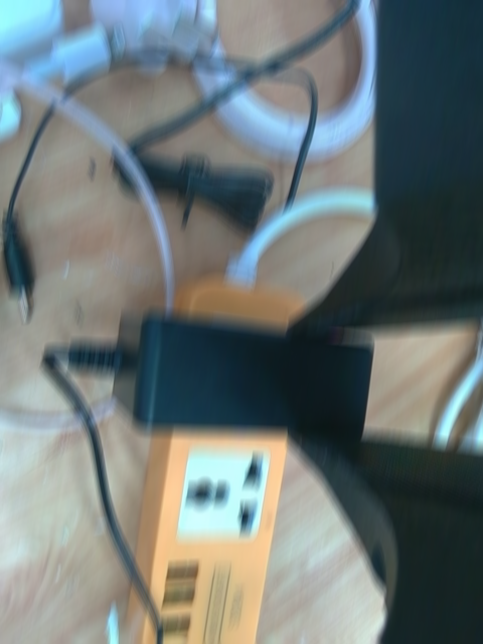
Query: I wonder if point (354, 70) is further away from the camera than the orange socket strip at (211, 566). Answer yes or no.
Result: yes
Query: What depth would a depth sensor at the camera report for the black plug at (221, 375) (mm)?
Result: around 114 millimetres
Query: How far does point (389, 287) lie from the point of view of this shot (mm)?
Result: around 63 millimetres
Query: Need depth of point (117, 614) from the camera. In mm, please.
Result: around 178 millimetres
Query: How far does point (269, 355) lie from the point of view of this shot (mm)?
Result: around 119 millimetres
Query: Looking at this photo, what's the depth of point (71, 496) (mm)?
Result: around 171 millimetres
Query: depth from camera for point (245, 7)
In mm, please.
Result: around 191 millimetres
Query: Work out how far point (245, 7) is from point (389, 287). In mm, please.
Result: around 180 millimetres
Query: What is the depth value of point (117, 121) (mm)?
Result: around 174 millimetres
